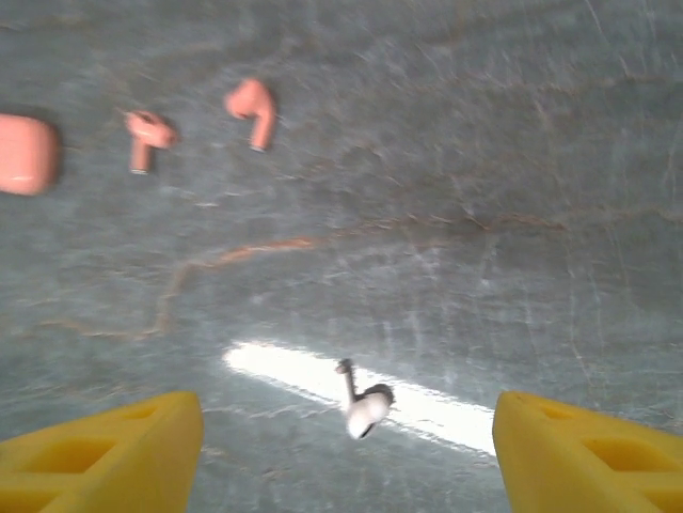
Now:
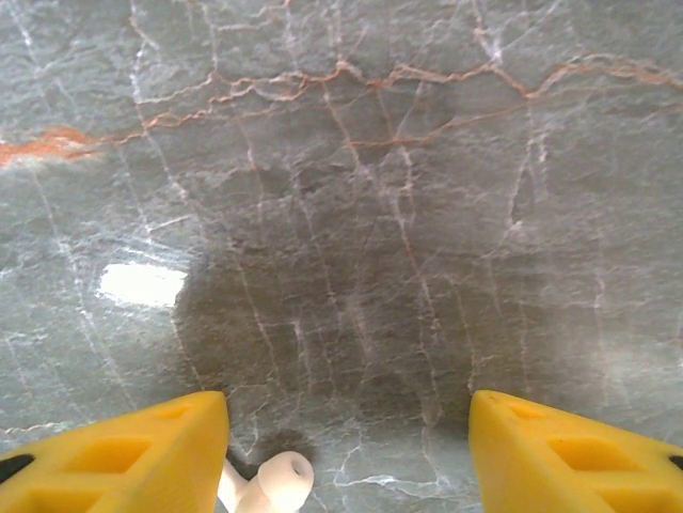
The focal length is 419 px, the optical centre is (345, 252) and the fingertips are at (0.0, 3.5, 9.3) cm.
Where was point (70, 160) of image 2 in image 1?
[302, 248]
